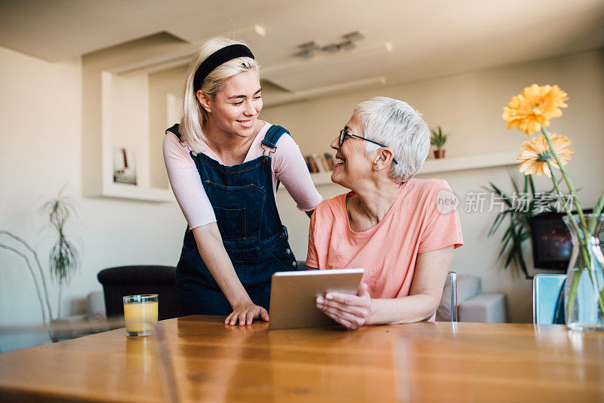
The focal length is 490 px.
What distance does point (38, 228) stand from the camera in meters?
4.55

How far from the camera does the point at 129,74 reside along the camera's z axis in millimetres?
5105

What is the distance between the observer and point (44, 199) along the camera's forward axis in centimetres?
462

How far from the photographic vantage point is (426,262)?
4.50 ft

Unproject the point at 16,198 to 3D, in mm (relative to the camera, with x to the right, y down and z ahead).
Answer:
(-2580, -31, 4410)

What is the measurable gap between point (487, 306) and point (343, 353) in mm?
3327

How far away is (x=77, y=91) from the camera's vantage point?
5.03 metres

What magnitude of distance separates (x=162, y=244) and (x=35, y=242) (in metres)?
1.57

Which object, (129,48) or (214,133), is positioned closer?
(214,133)

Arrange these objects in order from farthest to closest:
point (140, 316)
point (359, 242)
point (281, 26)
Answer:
point (281, 26)
point (359, 242)
point (140, 316)

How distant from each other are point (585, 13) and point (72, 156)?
484cm

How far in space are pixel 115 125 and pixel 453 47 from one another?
3.63 meters

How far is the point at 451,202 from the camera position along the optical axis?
1445 mm

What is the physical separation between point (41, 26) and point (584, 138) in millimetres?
5062

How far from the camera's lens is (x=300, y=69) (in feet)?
16.5

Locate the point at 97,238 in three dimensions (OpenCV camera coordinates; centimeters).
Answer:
(-211, 38, 503)

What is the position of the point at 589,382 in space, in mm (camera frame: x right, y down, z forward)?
(364, 229, 620)

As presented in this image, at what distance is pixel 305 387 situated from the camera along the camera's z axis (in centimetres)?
65

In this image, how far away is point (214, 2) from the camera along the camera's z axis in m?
3.60

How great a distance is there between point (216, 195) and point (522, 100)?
1.17 m

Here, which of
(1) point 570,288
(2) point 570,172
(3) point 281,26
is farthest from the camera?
(2) point 570,172

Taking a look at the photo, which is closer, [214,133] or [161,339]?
[161,339]

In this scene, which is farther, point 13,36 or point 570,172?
point 570,172
